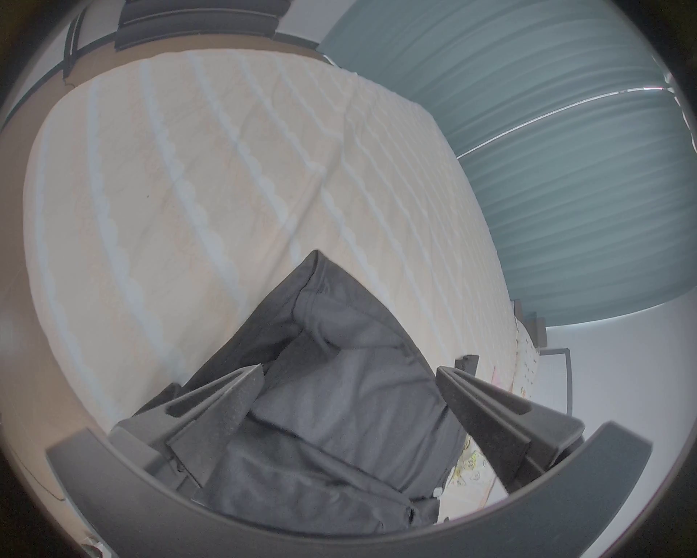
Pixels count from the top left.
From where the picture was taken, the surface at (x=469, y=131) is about 36.8 in away.
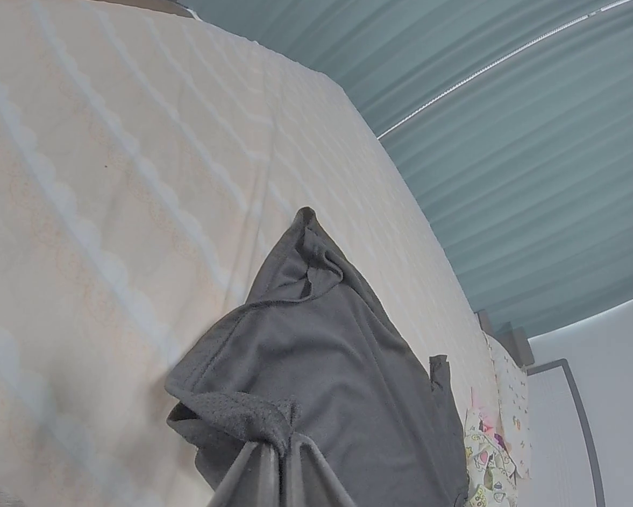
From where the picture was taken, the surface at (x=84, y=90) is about 6.9 in away.
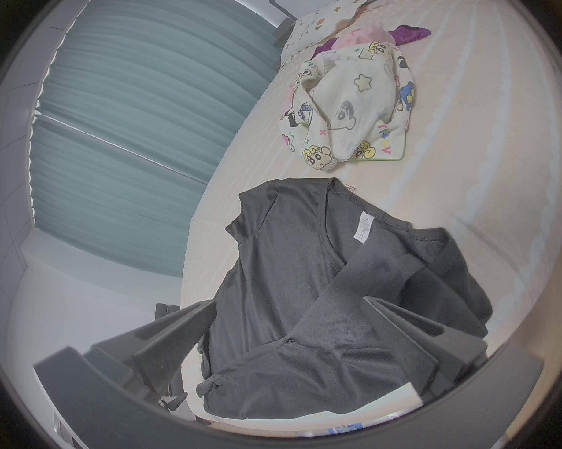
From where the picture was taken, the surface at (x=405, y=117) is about 5.4 in away.
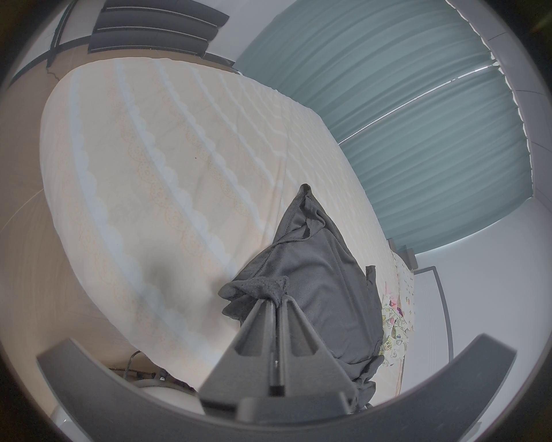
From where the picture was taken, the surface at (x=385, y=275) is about 28.8 in away.
